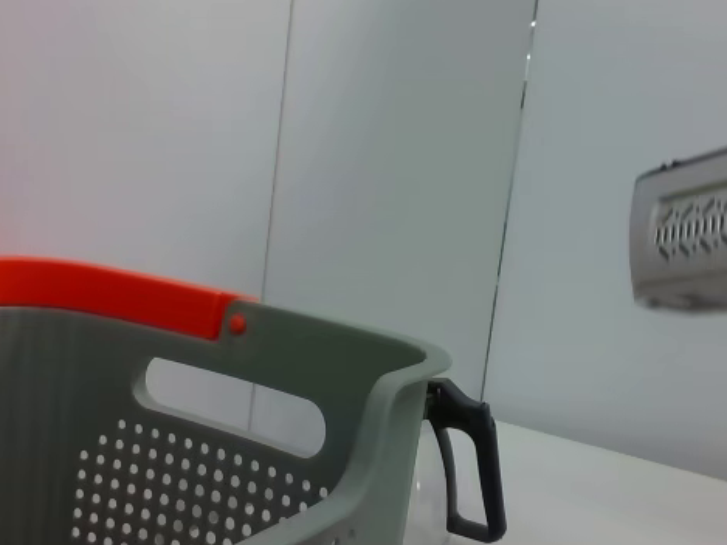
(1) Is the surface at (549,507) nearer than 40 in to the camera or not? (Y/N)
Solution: Y.
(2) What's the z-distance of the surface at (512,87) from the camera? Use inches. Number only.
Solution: 38.1
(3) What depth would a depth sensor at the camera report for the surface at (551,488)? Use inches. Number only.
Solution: 31.6
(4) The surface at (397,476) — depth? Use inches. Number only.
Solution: 13.3
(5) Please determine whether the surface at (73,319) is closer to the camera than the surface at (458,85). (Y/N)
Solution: Y.
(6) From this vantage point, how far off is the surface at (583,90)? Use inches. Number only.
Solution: 37.4
